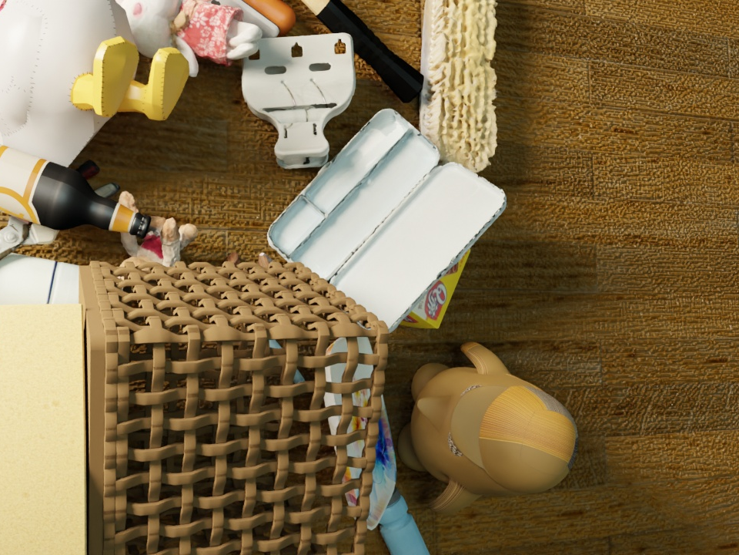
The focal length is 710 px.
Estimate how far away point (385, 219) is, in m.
0.736
